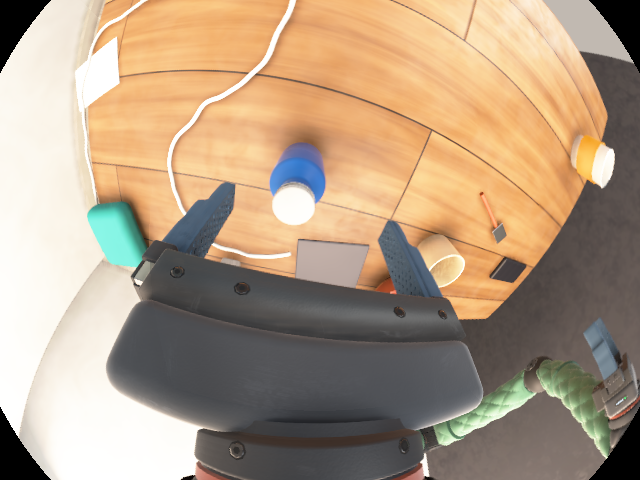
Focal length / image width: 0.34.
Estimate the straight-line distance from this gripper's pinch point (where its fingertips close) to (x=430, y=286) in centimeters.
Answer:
9.1

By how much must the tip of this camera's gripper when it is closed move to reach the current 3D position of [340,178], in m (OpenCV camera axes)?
(0.032, -0.058, 0.113)

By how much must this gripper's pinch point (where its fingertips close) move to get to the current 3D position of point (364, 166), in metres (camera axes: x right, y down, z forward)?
(0.061, -0.072, 0.103)

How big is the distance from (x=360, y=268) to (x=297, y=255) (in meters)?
0.106

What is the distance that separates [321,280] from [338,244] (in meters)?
0.081

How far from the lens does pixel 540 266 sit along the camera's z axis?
56.0cm

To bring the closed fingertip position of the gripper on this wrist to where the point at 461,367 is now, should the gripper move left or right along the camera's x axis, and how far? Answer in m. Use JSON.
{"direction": "right", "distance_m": 0.051}

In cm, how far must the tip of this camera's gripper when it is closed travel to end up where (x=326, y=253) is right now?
18.4

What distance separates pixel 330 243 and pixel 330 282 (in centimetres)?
8.5

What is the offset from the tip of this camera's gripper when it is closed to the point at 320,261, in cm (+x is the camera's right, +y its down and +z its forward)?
(0.7, 5.3, 18.9)

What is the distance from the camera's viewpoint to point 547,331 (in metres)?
0.449

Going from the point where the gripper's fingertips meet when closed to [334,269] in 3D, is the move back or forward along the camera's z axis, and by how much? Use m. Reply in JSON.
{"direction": "forward", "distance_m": 0.200}

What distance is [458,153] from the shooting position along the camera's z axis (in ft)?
0.782

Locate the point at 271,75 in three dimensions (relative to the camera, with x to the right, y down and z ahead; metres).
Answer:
(-0.053, -0.179, 0.186)

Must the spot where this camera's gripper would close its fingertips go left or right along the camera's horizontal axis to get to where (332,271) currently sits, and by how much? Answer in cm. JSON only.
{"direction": "right", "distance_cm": 2.6}

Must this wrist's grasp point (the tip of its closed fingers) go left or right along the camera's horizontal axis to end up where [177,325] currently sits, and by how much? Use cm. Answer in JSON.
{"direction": "left", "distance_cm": 2.8}

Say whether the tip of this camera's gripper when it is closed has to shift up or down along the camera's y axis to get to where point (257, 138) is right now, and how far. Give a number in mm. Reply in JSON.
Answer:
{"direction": "up", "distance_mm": 101}

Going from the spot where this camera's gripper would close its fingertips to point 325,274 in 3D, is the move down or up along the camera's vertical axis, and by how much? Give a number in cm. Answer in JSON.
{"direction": "down", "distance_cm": 7.6}

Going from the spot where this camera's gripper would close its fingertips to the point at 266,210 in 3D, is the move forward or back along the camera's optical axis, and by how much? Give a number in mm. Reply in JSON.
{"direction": "forward", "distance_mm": 137}

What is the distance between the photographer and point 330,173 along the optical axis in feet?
0.853
